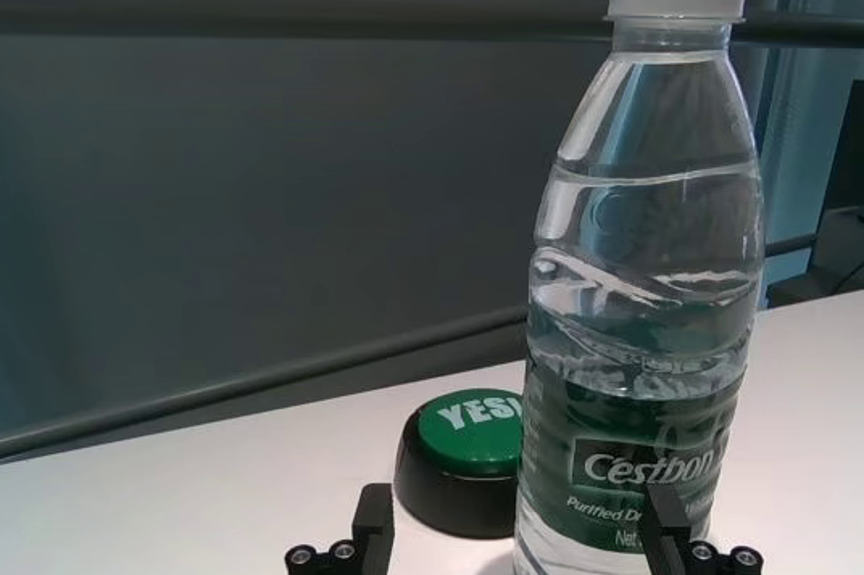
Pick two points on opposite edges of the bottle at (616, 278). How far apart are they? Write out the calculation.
True size ≈ 5.8 cm
Edges: (530, 266), (757, 298)
Size in the image = √((757 − 530)² + (298 − 266)²) = 229 px
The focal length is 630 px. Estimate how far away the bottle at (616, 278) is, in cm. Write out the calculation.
Distance from the camera = focal length × true size / size in the image = 630 × 5.8 / 229 = 16.0 cm
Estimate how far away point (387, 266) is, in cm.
83.3
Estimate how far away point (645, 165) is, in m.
0.144
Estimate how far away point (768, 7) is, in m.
1.127
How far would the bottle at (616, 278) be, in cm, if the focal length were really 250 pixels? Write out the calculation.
Distance from the camera = focal length × true size / size in the image = 250 × 5.8 / 229 = 6.3 cm
